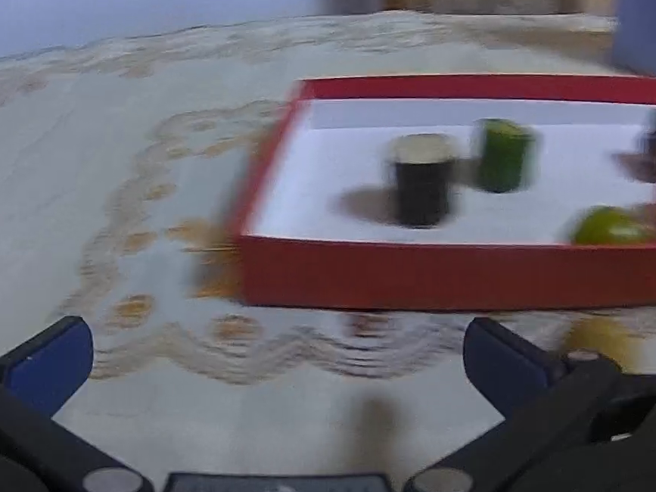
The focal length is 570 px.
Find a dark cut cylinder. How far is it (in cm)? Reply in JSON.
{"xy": [422, 158], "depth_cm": 24.7}
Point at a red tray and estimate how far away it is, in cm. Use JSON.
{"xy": [317, 188], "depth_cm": 30.6}
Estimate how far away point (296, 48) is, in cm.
56.1
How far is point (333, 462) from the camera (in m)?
0.156
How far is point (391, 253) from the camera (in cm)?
20.1
